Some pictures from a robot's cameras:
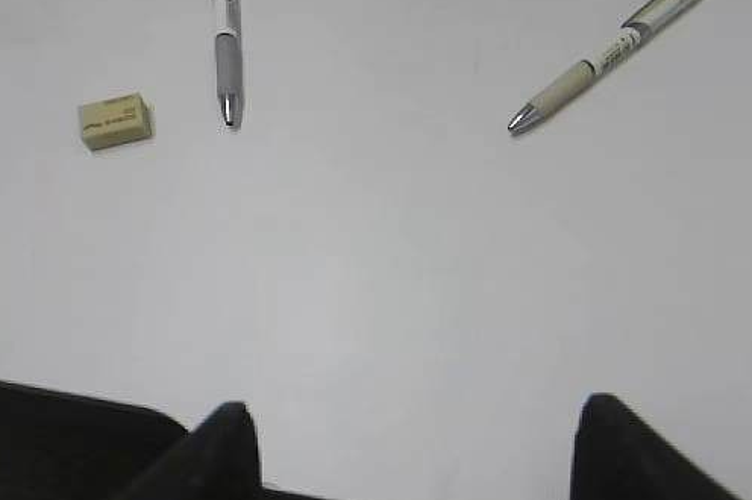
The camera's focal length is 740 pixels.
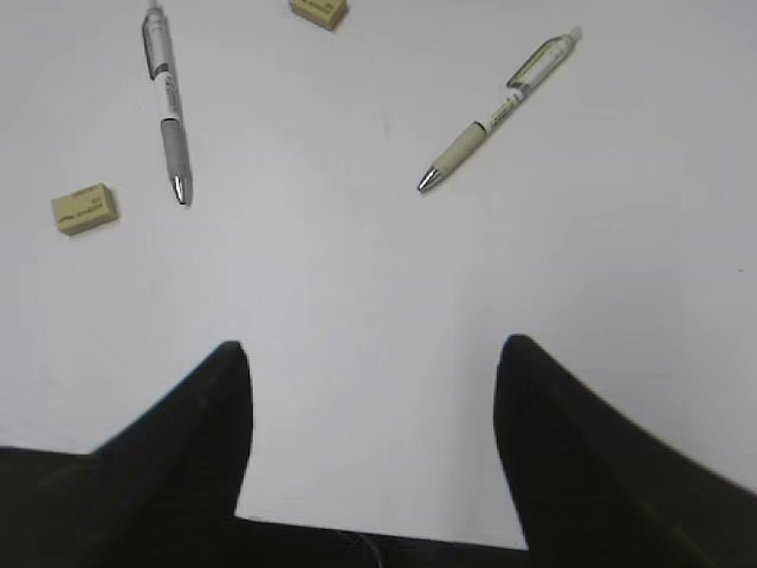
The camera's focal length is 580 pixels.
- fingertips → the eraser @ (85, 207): 12 inches
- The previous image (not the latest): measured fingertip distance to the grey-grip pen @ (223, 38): 13 inches
